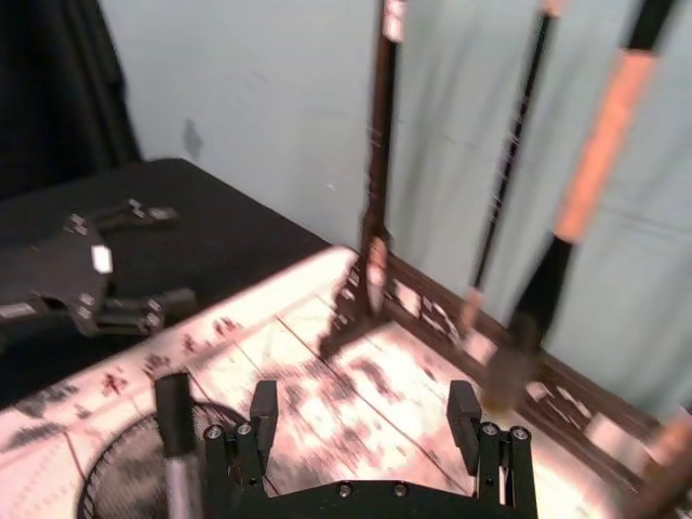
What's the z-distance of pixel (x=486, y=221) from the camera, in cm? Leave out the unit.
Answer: 39.3
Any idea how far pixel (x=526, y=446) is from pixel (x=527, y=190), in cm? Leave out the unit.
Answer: 27.1
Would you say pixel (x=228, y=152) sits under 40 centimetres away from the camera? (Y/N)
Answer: N
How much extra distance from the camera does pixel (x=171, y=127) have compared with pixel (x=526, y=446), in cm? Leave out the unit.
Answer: 73.8
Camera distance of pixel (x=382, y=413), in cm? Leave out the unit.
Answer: 36.4
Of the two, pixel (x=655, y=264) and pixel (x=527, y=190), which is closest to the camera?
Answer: pixel (x=655, y=264)
